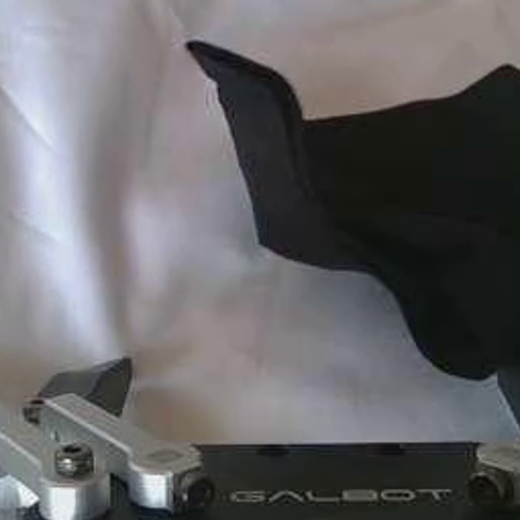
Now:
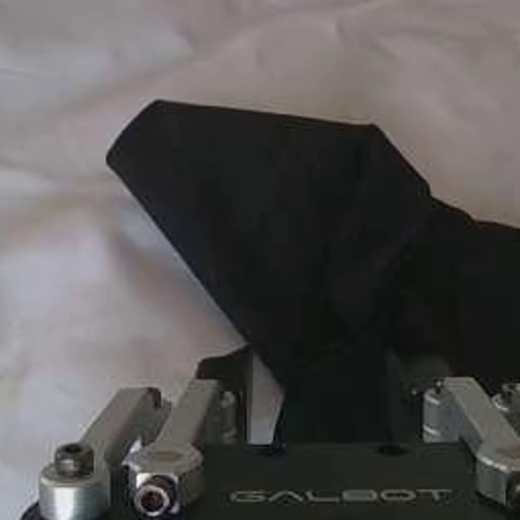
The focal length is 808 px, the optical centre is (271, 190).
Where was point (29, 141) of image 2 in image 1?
[281, 61]
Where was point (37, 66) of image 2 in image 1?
out of view
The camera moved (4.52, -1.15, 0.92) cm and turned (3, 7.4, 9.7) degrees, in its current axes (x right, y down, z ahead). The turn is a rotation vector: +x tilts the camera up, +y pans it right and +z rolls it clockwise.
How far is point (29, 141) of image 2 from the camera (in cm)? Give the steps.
In image 1: (281, 61)
Lens distortion: small
Without the rotation = (281, 61) rotated by (-3, -7.4, -9.7) degrees = (159, 112)
Shift in x = 159 - 29 = 130 px
Pixels from centre = 159 - 271 = -112 px
Depth = (focal length * move right - pixels from centre * move ahead) / shift = (808 * 4.52 - (-112) * 0.92) / 130 = (3652.16 - (-103.04)) / 130 = 3755.2 / 130 = 28.9 cm
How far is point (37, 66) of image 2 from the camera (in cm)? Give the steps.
In image 1: out of view, so can't triangulate
Depth by eye ≈ 32.1 cm
